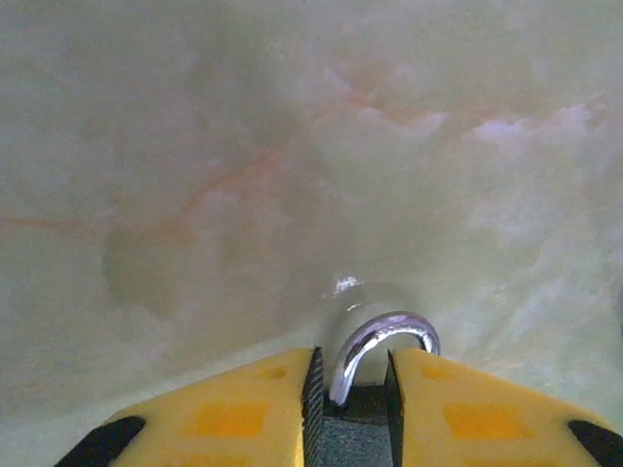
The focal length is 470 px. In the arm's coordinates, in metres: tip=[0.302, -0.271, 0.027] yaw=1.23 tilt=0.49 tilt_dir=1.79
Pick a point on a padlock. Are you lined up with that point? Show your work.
Padlock: pixel (382, 322)
Going straight down, the gripper lands at: (331, 311)
Error right in the image ≈ 0.011 m
Error up in the image ≈ -0.004 m
Image right, in the arm's axes = (cos(yaw), sin(yaw)) = (cos(1.23), sin(1.23)) = (0.334, 0.942)
Image up, in the arm's axes = (-sin(yaw), cos(yaw)) = (-0.942, 0.334)
Move = error right × image right + error up × image up = 0.011 × (0.334, 0.942) + (-0.004) × (-0.942, 0.334) = (0.007, 0.009) m
Goal = tip + move = (0.302, -0.271) + (0.007, 0.009) = (0.309, -0.262) m
Distance to move = √(0.007² + 0.009²) = 0.011 m
Lined up (within 0.02 m)? 0.011 < 0.02, so yes
